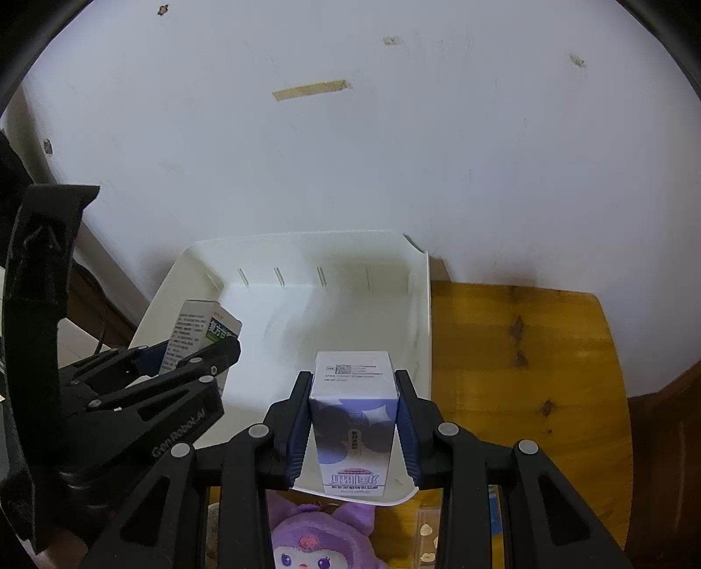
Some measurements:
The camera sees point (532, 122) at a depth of 15cm.
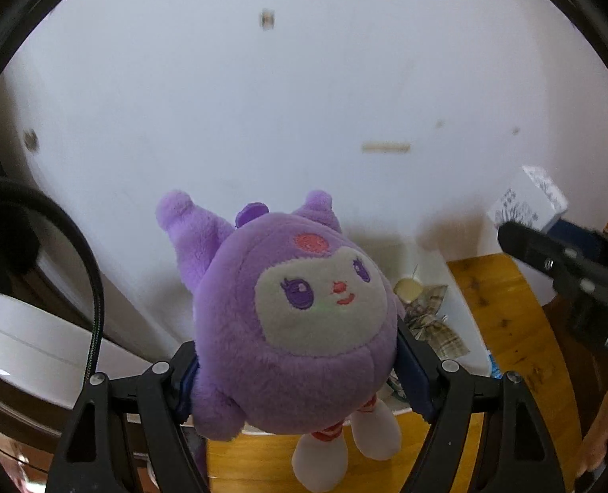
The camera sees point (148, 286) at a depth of 38cm.
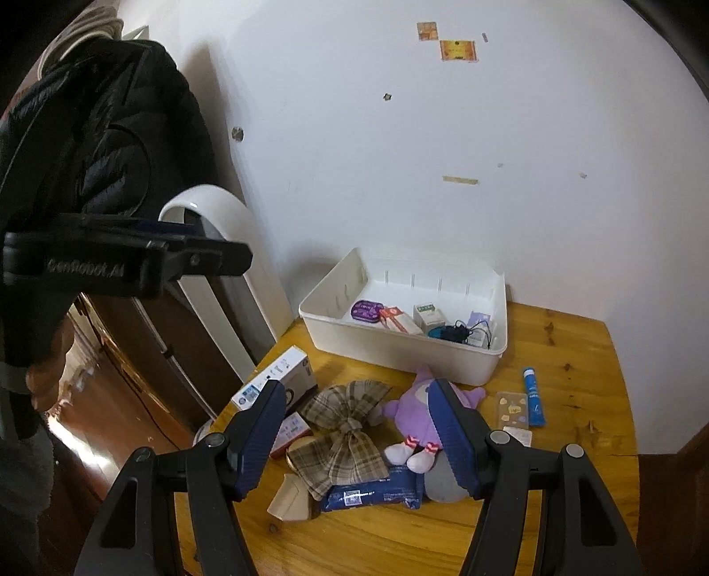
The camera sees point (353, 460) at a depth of 26cm.
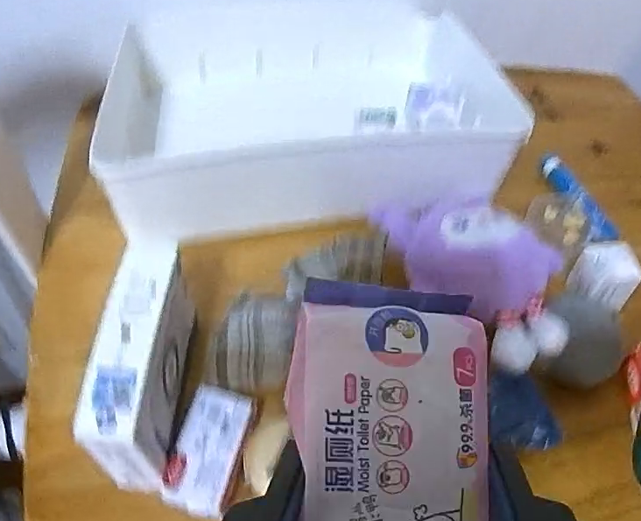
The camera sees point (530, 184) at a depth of 46cm.
